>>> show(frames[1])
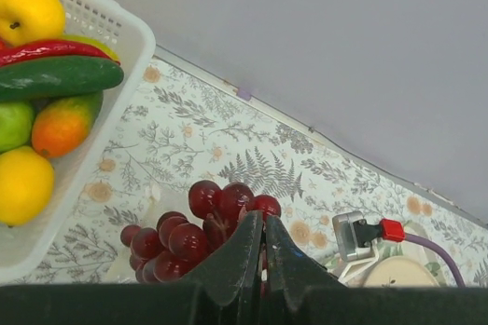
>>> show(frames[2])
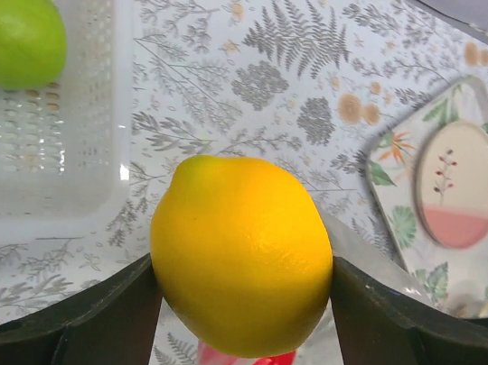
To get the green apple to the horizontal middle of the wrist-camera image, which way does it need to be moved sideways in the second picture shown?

right

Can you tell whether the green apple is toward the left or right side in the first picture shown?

left

